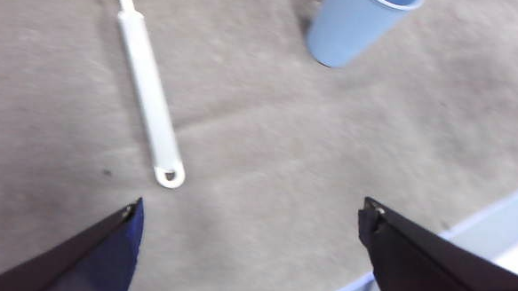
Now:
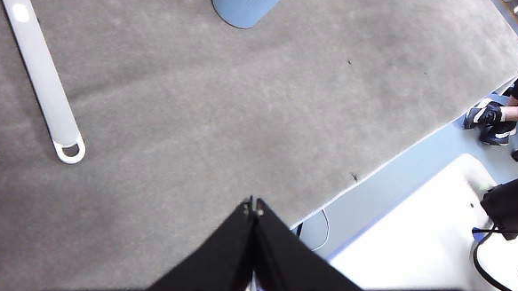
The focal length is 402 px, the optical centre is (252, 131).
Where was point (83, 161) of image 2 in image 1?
[181, 186]
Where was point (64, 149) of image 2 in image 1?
[166, 174]
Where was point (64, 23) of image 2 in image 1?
[173, 59]
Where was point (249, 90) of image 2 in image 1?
[337, 129]
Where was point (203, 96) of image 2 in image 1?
[292, 132]
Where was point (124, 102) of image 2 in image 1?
[219, 134]
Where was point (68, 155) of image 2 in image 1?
[168, 180]
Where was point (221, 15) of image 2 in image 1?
[314, 55]
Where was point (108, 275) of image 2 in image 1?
out of view
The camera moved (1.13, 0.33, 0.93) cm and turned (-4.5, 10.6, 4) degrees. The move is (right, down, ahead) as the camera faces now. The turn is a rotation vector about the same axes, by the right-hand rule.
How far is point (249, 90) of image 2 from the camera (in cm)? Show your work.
In image 1: (337, 129)
Lens distortion: small
Corrected for the turn = (337, 129) rotated by (4.5, -10.6, -4) degrees = (260, 94)
Parallax in x = 260 - 249 = 11 px
Pixels from centre = 260 - 252 = 8 px
Depth = (focal length · move right - pixels from centre · move ahead) / parallax = (402 · 1.13 - 8 · 0.93) / 11 = (454.26 - 7.44) / 11 = 446.82 / 11 = 40.6 cm
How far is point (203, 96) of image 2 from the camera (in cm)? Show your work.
In image 1: (292, 132)
Lens distortion: small
Corrected for the turn = (292, 132) rotated by (4.5, -10.6, -4) degrees = (216, 100)
Parallax in x = 216 - 203 = 13 px
Pixels from centre = 216 - 252 = -36 px
Depth = (focal length · move right - pixels from centre · move ahead) / parallax = (402 · 1.13 - (-36) · 0.93) / 13 = (454.26 - (-33.48)) / 13 = 487.74 / 13 = 37.5 cm
